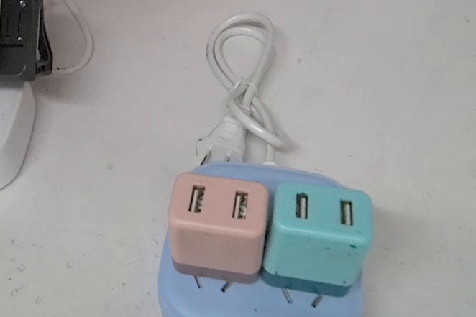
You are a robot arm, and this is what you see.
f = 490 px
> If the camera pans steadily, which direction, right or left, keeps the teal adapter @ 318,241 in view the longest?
right
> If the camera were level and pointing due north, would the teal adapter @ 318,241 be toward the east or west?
east
